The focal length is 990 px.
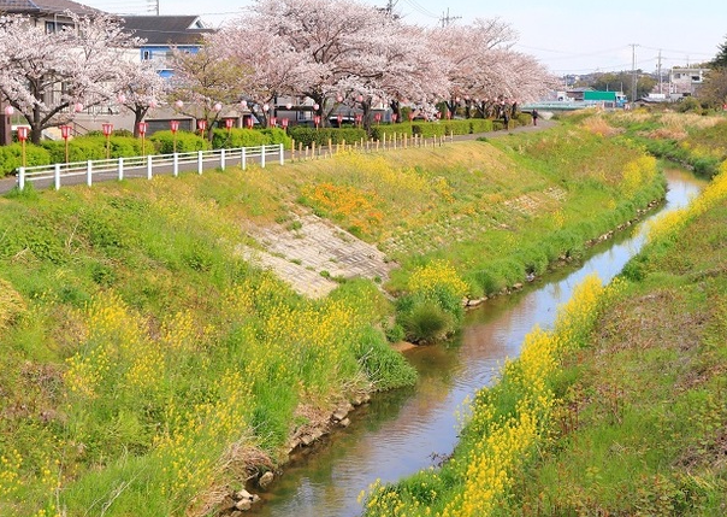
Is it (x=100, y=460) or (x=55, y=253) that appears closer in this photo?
(x=100, y=460)

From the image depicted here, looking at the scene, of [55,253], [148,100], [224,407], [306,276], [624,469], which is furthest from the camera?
[148,100]

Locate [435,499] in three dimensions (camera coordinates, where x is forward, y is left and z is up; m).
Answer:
(14.16, -1.03, -3.46)

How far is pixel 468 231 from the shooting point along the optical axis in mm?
38623

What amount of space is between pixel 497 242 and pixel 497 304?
306 inches

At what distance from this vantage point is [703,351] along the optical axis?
56.7 feet

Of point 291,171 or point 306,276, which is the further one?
point 291,171

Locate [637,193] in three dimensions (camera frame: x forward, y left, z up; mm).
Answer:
(52413, -14599, 3466)

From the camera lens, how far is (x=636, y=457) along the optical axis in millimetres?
13524

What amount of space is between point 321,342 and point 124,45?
3301cm

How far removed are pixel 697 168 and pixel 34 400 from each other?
6256cm

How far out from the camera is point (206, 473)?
15.0m

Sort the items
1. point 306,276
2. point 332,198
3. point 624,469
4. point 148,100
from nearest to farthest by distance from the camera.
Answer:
point 624,469 < point 306,276 < point 332,198 < point 148,100

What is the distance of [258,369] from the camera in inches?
745

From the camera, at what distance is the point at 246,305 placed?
74.8 feet

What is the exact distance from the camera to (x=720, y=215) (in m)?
36.0

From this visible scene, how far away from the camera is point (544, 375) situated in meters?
17.6

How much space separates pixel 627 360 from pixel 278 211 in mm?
16374

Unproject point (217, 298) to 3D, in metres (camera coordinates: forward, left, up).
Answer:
(22.81, 3.37, -0.92)

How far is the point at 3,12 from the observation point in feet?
158

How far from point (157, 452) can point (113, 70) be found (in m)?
26.9

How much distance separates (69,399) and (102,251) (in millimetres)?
6574
